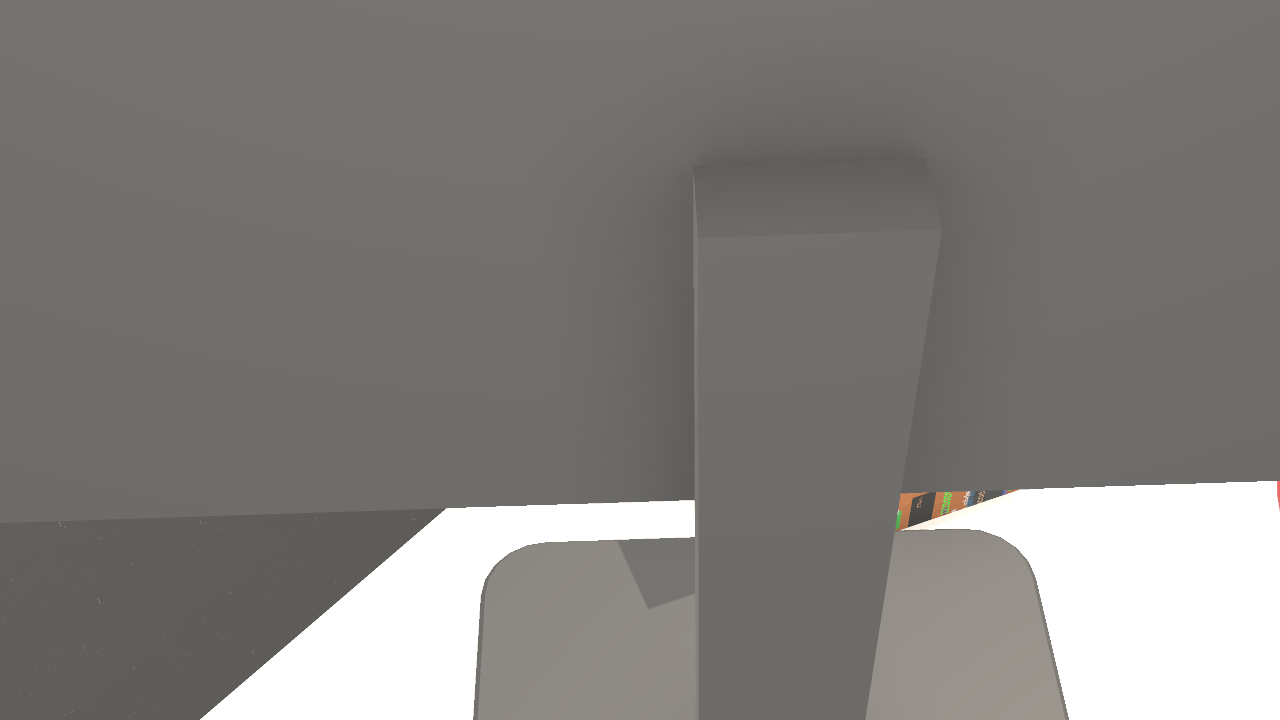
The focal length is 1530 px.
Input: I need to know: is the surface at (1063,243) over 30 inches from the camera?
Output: Nope.
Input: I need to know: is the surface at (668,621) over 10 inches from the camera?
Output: Yep.
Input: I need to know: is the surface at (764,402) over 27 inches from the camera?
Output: Nope.
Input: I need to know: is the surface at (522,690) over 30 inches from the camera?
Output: Nope.
